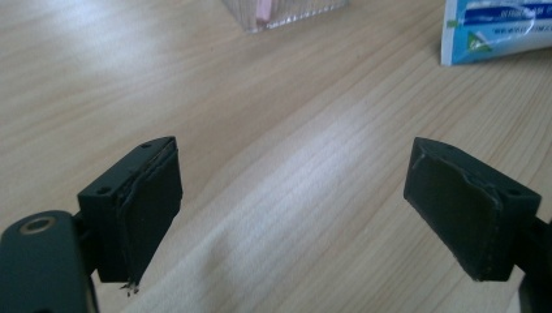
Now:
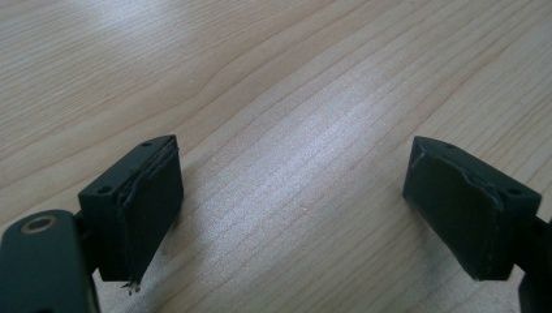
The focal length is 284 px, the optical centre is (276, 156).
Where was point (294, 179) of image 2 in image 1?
[279, 268]
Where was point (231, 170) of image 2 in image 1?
[227, 263]
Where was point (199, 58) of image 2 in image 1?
[197, 162]
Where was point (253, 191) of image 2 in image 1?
[246, 281]
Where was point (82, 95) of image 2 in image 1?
hidden
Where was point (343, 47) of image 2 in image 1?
[313, 146]
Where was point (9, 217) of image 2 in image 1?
out of view
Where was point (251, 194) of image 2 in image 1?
[245, 284]
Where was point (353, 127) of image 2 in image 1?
[324, 218]
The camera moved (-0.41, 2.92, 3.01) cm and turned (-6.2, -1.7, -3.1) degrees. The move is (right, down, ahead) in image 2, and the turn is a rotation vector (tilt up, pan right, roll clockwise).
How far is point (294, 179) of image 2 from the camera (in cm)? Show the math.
Match in image 1: (279, 268)
Lens distortion: small
With the camera's turn undone = (279, 268) rotated by (6.2, 1.7, 3.1) degrees = (282, 234)
Disparity in y = 234 - 179 = 55 px
Pixels from centre = 234 - 156 = 78 px
Depth = (focal length · move down - pixels from centre · move ahead) / disparity = (284 · 2.92 - 78 · 3.01) / 55 = (829.28 - 234.78) / 55 = 594.5 / 55 = 10.8 cm
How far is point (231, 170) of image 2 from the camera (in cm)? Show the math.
Match in image 1: (227, 263)
Lens distortion: small
With the camera's turn undone = (227, 263) rotated by (6.2, 1.7, 3.1) degrees = (232, 226)
Disparity in y = 226 - 170 = 56 px
Pixels from centre = 226 - 156 = 70 px
Depth = (focal length · move down - pixels from centre · move ahead) / disparity = (284 · 2.92 - 70 · 3.01) / 56 = (829.28 - 210.7) / 56 = 618.58 / 56 = 11.0 cm
